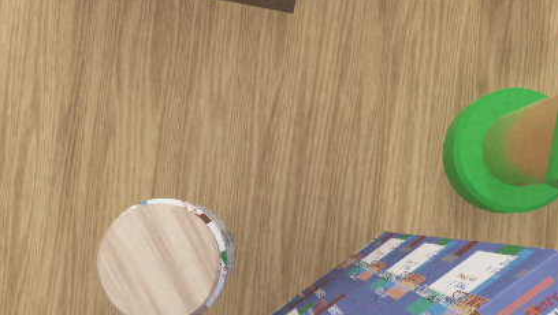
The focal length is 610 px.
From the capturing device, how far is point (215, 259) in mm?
351

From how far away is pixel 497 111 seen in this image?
478 mm

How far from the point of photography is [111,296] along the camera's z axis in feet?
1.138

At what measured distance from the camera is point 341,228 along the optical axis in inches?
19.67

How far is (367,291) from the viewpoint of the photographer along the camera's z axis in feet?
1.126

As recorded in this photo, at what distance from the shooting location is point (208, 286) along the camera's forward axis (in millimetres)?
350
